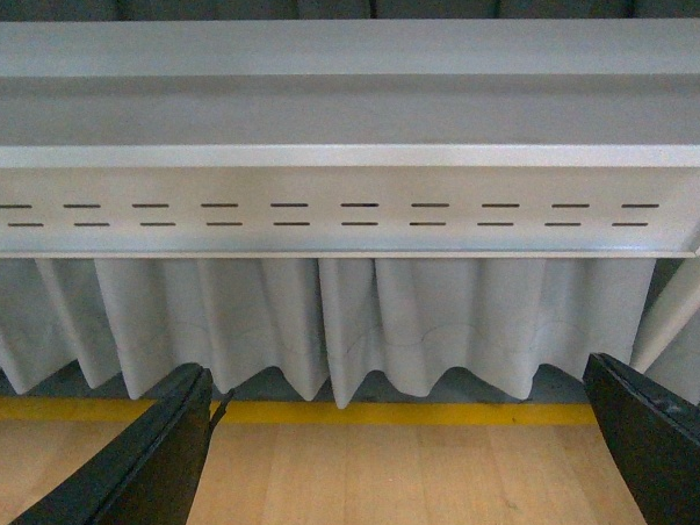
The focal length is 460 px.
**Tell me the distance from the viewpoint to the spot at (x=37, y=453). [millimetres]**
Approximately 763 millimetres.

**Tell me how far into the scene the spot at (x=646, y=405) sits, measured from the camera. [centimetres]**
Approximately 8.0 centimetres.

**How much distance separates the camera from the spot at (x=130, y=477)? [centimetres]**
Approximately 6.8 centimetres.

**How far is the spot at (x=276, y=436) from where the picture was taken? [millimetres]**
Approximately 783 millimetres.

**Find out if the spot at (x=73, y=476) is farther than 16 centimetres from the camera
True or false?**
False.

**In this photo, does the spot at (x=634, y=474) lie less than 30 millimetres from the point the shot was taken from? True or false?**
False.

